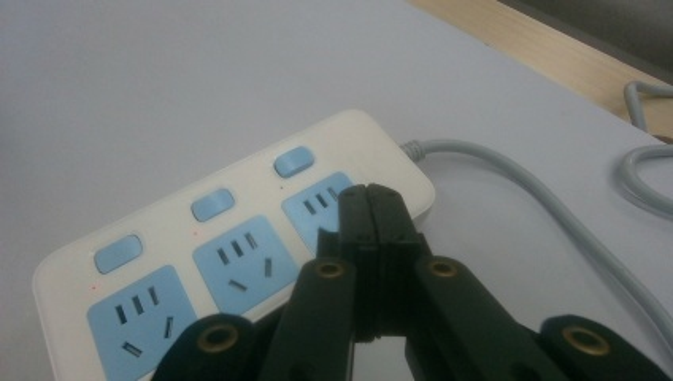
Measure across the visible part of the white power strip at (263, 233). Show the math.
Physical size ≈ 16.6 cm
Edge pixels: (46, 342), (408, 161)
Size in the image = √((408 − 46)² + (342 − 161)²) = 405 px
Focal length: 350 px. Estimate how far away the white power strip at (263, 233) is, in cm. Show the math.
Depth = focal length × physical size ÷ size in the image = 350 × 16.6 ÷ 405 = 14.3 cm
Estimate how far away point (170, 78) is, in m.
0.233
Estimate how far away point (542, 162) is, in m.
0.213
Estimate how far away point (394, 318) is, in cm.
8.1
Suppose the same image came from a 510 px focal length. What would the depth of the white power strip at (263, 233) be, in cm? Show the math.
Depth = focal length × physical size ÷ size in the image = 510 × 16.6 ÷ 405 = 20.9 cm
